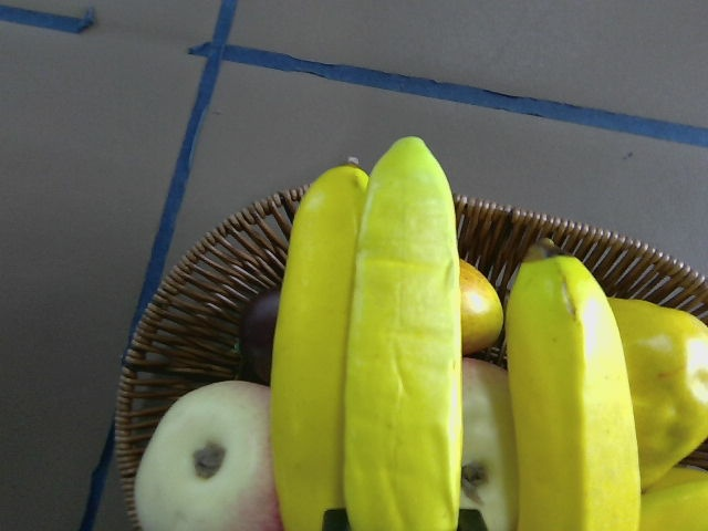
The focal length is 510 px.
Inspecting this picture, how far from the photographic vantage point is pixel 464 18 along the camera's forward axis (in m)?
0.294

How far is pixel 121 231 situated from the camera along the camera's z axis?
0.305m

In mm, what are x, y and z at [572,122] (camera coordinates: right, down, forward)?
(119, -78, 281)

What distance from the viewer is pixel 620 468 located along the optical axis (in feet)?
0.525

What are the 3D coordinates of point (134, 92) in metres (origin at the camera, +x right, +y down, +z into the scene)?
(-0.136, -0.105, 0.314)

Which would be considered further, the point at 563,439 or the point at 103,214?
the point at 103,214

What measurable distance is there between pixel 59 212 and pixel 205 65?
12.6 centimetres

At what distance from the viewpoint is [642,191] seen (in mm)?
273

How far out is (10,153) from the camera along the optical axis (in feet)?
1.049

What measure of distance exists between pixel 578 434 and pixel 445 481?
63 mm

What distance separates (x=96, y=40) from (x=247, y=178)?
0.446 feet

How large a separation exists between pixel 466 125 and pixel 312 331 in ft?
0.597

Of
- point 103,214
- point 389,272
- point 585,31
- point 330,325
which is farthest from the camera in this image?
point 103,214

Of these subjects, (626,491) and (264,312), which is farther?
(264,312)

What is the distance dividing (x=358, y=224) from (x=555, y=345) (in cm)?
7.4

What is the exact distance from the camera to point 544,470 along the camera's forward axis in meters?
0.164

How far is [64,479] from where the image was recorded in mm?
293

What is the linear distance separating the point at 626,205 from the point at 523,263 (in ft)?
0.420

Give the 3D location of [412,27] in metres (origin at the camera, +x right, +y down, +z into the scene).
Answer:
(0.033, -0.138, 0.297)

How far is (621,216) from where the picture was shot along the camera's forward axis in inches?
10.73

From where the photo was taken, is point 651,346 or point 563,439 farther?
point 651,346

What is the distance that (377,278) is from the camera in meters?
0.132

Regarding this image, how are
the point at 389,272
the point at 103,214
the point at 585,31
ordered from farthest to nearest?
the point at 103,214 > the point at 585,31 > the point at 389,272
